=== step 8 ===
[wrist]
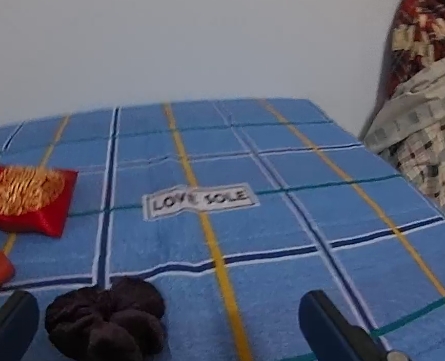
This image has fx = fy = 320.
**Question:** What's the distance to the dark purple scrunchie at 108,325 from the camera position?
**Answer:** The depth is 0.122 meters.

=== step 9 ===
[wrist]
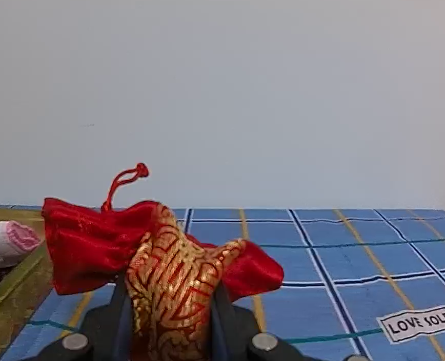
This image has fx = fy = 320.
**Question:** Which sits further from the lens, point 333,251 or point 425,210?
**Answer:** It would be point 425,210.

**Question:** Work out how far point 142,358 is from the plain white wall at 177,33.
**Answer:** They're about 0.407 meters apart.

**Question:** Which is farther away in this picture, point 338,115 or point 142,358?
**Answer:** I think point 338,115.

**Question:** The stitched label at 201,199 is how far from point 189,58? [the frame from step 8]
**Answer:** Close to 0.293 meters.

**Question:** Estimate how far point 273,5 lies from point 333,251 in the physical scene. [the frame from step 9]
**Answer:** Just about 0.327 meters.

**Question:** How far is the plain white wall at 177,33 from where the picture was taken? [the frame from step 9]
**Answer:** Its depth is about 0.404 meters.

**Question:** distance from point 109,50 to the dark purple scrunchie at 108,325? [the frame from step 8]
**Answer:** Straight line: 0.422 meters.

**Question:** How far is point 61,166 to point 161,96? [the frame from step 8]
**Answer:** Around 0.232 meters, point to point.

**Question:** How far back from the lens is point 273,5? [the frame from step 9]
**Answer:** That's 0.388 meters.

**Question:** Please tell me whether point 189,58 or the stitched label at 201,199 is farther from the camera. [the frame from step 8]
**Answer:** Point 189,58 is the more distant one.

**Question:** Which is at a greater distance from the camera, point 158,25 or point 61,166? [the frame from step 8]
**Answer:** I'd go with point 158,25.

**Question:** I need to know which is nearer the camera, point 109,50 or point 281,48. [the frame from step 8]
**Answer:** Point 109,50 is closer.

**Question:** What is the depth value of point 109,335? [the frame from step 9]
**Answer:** Depth: 0.073 meters.

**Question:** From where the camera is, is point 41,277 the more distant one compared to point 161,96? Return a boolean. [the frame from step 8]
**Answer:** False

